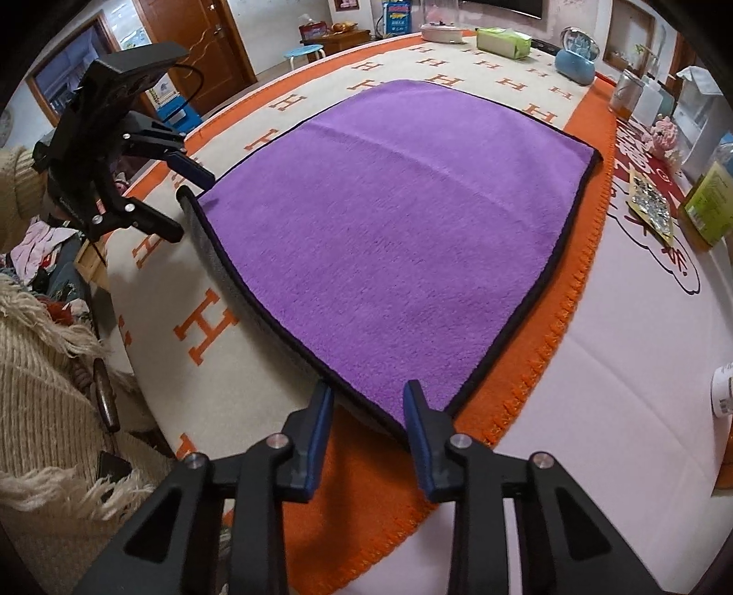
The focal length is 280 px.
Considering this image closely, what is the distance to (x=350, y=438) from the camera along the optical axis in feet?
0.45

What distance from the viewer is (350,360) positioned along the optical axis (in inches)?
5.93

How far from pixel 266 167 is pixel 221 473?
25.7 centimetres

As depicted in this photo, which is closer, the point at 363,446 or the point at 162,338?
the point at 363,446

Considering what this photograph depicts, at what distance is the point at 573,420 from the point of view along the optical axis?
124 mm

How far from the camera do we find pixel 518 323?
0.15m

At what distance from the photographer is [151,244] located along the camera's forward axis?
0.22m

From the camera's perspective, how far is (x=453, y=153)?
8.14 inches

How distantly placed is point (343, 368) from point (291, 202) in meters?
0.14

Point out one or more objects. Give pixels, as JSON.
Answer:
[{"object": "knitted sweater", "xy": [41, 366]}, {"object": "green tissue pack", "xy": [502, 37]}, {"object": "blue clock", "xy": [576, 58]}, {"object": "yellow-green bottle", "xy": [712, 201]}]

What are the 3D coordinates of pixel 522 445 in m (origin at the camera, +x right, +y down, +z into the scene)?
(0.084, 0.071, 0.125)

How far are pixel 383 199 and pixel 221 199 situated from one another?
15.4 cm

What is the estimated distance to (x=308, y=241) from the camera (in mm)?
186

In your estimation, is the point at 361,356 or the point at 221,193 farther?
the point at 221,193

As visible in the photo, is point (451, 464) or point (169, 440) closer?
point (451, 464)

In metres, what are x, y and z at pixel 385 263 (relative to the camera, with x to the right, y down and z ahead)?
(0.011, -0.032, 0.171)

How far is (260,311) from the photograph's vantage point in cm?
15.4

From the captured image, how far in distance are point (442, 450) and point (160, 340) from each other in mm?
213
